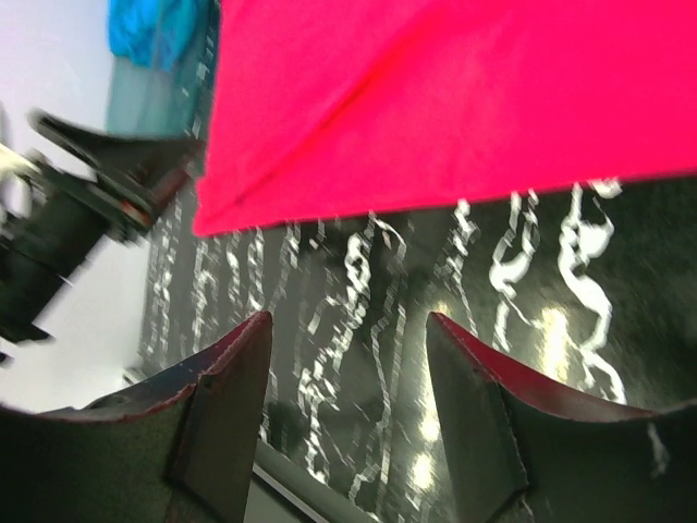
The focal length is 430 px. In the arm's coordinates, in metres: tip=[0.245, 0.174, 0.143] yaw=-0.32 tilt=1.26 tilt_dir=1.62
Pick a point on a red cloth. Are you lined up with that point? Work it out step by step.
Red cloth: at (356, 106)
Going straight down, the gripper lands at: (527, 334)
Error right in the picture ≈ -0.118 m
Error up in the picture ≈ 0.192 m
Picture right, in the arm's axes = (cos(yaw), sin(yaw)) = (cos(-0.32), sin(-0.32)) = (0.949, -0.315)
Picture up, in the arm's axes = (-sin(yaw), cos(yaw)) = (0.315, 0.949)
Move = error right * picture right + error up * picture up = -0.118 * (0.949, -0.315) + 0.192 * (0.315, 0.949) = (-0.052, 0.219) m
Target = tip + move = (0.245, 0.174) + (-0.052, 0.219) = (0.193, 0.393) m
Distance to move = sqrt((-0.052)^2 + 0.219^2) = 0.225 m
Lined up (within 0.02 m)? 0.225 >= 0.02, so no
